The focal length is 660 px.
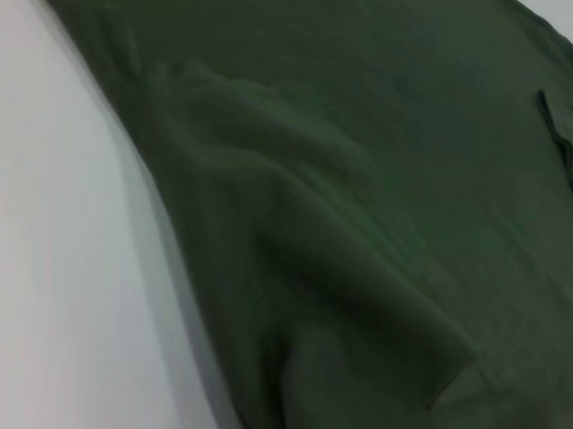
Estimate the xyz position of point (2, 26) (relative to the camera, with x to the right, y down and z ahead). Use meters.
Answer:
(-0.121, -0.080, 0.286)

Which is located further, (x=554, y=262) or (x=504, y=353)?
(x=554, y=262)

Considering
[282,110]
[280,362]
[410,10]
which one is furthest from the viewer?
[410,10]

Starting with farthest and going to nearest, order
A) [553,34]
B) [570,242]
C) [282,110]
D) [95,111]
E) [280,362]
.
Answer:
[553,34]
[570,242]
[282,110]
[95,111]
[280,362]

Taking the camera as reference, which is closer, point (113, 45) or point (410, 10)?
point (113, 45)

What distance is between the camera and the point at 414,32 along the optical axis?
19.24 inches

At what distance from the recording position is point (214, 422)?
212 millimetres

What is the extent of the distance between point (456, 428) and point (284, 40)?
0.24 meters

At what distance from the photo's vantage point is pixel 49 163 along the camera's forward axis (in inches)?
9.80

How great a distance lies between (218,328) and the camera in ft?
0.77

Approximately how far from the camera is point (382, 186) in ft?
1.10

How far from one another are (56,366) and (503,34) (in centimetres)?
49.6

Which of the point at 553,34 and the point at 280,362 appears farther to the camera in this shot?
the point at 553,34

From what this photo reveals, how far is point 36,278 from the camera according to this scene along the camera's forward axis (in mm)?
216

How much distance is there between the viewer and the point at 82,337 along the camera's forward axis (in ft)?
0.69

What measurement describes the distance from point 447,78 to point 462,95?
0.02 m

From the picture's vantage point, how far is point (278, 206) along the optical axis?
0.912 feet

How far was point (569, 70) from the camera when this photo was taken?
1.896 feet

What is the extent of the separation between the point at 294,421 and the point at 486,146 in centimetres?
26.2

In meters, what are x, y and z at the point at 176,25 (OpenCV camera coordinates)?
(-0.056, -0.097, 0.342)

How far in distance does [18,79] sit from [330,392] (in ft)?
0.57

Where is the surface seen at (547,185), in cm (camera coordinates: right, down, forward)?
(16.6, -1.9, 42.9)

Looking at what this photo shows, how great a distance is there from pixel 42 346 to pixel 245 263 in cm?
8.0
